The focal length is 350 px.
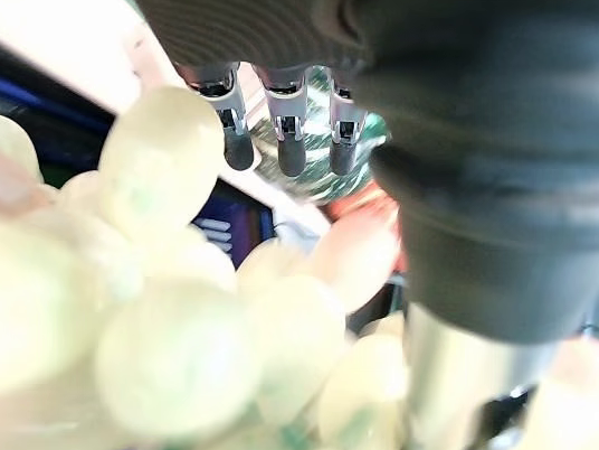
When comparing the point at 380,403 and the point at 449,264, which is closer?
the point at 449,264

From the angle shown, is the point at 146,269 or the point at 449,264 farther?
the point at 146,269

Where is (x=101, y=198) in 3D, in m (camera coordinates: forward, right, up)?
(0.085, -0.046, 0.006)

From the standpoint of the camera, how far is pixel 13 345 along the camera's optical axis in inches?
2.54

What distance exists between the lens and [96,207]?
85 mm

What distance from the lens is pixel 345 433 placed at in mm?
82

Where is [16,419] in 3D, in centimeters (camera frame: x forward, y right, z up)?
(7.0, -5.6, -3.8)

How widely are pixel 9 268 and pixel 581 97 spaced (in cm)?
9.2

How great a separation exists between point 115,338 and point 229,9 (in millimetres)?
67

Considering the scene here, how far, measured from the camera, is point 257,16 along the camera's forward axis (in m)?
0.066

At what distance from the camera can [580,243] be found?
0.052m

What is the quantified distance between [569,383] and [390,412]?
0.046 m

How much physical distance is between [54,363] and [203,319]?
28mm

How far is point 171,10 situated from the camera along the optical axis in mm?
71

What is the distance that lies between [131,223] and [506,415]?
0.094 metres

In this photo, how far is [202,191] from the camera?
0.091 m

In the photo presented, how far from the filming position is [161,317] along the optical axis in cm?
7.4

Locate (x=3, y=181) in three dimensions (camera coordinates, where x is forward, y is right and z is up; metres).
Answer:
(0.075, -0.060, 0.008)

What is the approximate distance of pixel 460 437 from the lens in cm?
7.4

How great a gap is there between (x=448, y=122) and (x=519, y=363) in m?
0.048
